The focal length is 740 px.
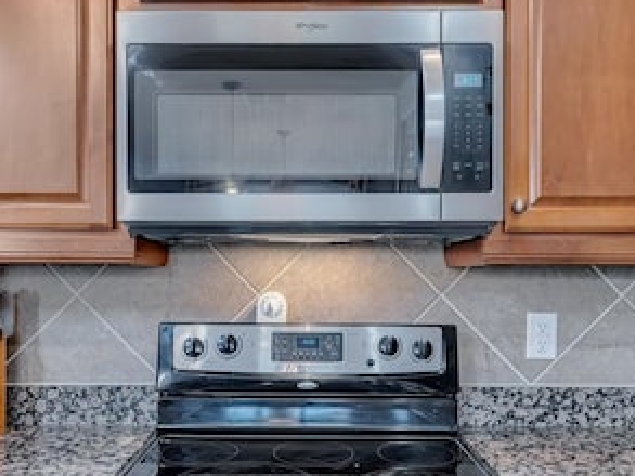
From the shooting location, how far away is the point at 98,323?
1.80 meters

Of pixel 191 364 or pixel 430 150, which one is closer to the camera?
pixel 430 150

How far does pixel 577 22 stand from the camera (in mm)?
1494

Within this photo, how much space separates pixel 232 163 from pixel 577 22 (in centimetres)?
73

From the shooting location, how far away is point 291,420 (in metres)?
1.70

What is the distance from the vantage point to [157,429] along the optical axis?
1.71 m

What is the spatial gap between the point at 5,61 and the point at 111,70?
21cm

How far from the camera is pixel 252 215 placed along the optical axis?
4.74 ft

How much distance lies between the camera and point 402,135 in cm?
145

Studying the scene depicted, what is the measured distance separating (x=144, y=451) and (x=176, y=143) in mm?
652

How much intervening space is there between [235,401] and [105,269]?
46cm

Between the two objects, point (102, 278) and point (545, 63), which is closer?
point (545, 63)

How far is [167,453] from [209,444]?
0.11 meters

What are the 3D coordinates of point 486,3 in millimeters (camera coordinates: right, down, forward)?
(331, -460, 1497)

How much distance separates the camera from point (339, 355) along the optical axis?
5.64 feet

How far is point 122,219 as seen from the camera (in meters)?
1.46

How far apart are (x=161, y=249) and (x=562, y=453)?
3.24ft

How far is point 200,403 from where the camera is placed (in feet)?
5.63

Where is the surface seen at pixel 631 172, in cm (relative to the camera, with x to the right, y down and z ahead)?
(62, -13, 149)

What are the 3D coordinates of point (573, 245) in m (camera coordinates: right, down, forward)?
(0.51, 0.02, 1.51)

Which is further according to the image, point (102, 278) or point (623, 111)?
point (102, 278)
